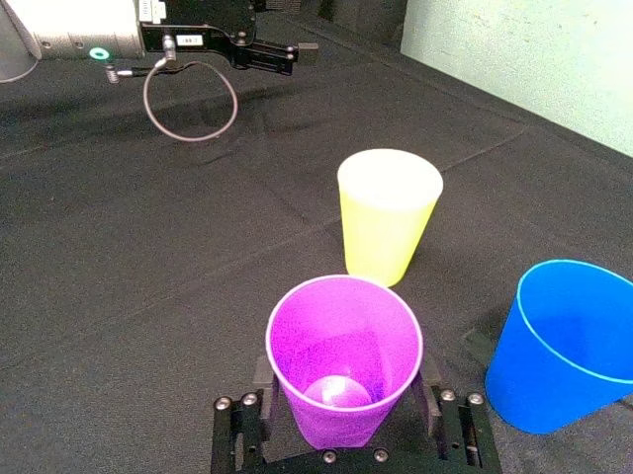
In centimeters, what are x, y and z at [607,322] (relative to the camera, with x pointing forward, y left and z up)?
(19.2, -14.3, -4.0)

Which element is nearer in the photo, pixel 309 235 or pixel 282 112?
pixel 309 235

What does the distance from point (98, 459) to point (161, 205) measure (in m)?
0.207

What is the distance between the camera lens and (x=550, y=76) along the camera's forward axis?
702 millimetres

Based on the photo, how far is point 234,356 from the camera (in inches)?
9.47

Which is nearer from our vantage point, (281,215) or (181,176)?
(281,215)

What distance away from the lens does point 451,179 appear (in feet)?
1.245

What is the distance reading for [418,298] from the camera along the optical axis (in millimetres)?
275

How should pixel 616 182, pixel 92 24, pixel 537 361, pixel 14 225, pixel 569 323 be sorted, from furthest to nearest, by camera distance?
pixel 616 182 > pixel 14 225 > pixel 92 24 > pixel 569 323 > pixel 537 361

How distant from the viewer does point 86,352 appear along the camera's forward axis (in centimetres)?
24.1

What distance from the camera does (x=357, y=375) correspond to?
0.667 ft

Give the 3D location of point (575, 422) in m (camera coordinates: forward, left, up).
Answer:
(0.214, -0.141, -0.099)

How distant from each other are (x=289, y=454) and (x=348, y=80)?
486mm

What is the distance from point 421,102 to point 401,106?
0.032m

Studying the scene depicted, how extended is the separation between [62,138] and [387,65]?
446 mm

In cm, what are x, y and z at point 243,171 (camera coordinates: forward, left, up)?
(38.3, 7.5, 7.1)

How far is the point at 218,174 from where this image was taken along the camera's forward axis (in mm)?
380

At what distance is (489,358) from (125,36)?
363 mm

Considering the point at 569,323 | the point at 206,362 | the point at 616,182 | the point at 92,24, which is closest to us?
the point at 569,323

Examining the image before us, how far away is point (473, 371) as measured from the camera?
0.236 m

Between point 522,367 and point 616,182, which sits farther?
point 616,182

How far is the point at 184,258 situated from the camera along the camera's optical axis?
299 mm

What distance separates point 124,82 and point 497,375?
1.867ft
